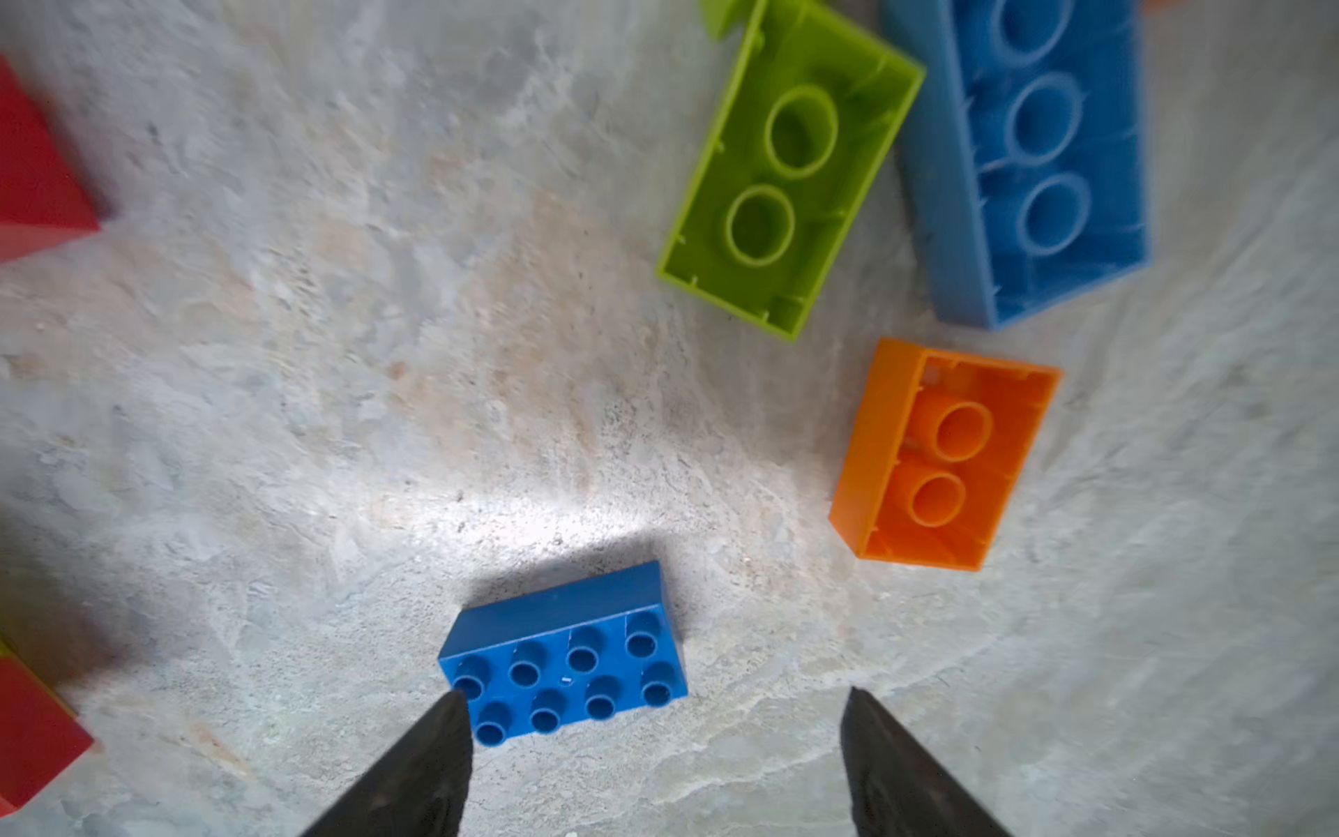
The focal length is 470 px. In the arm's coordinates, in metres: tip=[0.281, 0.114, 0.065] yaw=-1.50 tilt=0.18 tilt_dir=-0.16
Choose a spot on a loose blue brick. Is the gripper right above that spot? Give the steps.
Loose blue brick: at (572, 663)
Where the gripper would land: (648, 614)
Offset right in the image ≈ -0.020 m
Offset up in the image ≈ -0.012 m
Image right, in the arm's axes = (cos(yaw), sin(yaw)) = (cos(-1.50), sin(-1.50)) = (0.071, -0.997)
Image up, in the arm's axes = (-sin(yaw), cos(yaw)) = (0.997, 0.071)
Move = offset right × image right + offset up × image up = -0.020 × (0.071, -0.997) + (-0.012) × (0.997, 0.071) = (-0.013, 0.019) m
Goal = tip + move = (0.281, 0.114) + (-0.013, 0.019) = (0.268, 0.133) m
Length of the move = √((-0.013)² + 0.019²) = 0.023 m
Lined up (within 0.02 m)? 0.023 ≥ 0.02, so no
